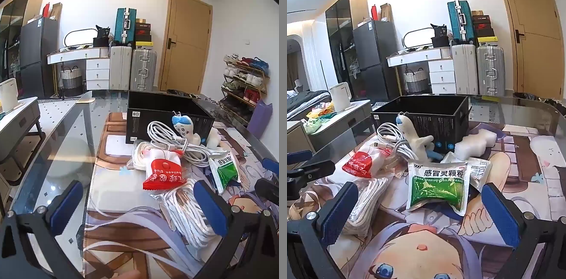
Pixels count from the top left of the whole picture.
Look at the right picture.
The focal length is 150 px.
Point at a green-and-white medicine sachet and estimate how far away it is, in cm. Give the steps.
Pixel: (437, 186)
Edge pixels: (408, 184), (468, 190)
Apparent size = sqrt((468 - 408)^2 + (190 - 184)^2) = 60 px
Real size: about 7.5 cm
Distance = focal length * real size / apparent size = 150 * 7.5 / 60 = 18.8 cm
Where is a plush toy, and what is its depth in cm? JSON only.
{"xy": [413, 134], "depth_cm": 23.6}
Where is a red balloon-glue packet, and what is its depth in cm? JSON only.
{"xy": [359, 163], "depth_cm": 21.3}
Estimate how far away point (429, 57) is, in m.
1.749
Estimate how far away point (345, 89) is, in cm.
105.6
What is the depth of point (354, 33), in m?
1.854
